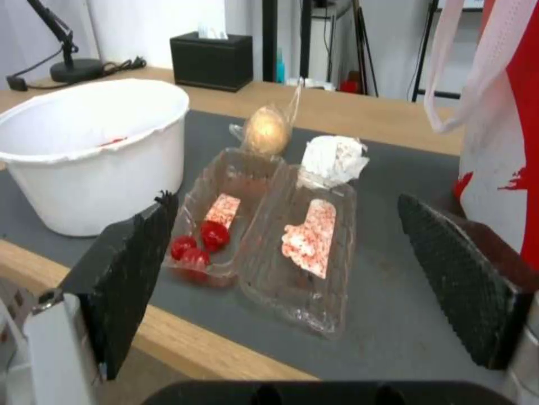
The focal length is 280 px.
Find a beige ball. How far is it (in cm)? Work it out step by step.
Location: (266, 131)
Edge pixels: (244, 130), (289, 130)
Apparent size = 289 - 244 = 45 px
Actual size ≈ 7.9 cm
Distance from the camera = focal length * actual size / apparent size = 280 * 7.9 / 45 = 49.2 cm
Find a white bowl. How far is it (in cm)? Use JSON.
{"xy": [83, 186], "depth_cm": 30.1}
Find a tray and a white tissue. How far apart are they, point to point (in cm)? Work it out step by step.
Tray: at (244, 175), depth ≈ 43.6 cm
White tissue: at (336, 159), depth ≈ 45.2 cm
Gap across the image ≈ 15.0 cm
Depth gap = 45.2 - 43.6 = 1.6 cm
Total distance = sqrt(gap across the image^2 + depth gap^2) = sqrt(15.0^2 + 1.6^2) = 15.1 cm
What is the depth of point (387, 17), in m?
2.482
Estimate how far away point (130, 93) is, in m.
0.465
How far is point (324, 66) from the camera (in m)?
1.800
